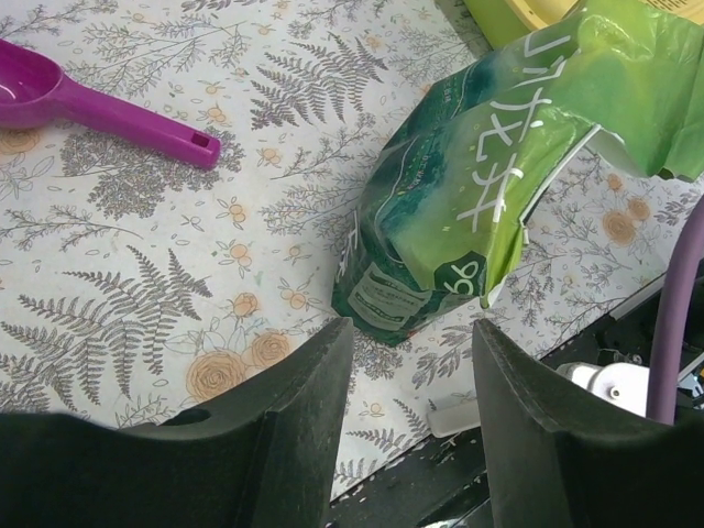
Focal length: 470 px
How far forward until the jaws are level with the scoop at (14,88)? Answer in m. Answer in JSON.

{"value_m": 0.233}

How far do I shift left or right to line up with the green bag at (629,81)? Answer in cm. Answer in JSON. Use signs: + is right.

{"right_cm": 12.0}

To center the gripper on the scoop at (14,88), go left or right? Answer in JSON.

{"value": "left"}

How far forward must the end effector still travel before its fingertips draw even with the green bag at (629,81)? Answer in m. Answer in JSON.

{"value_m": 0.169}

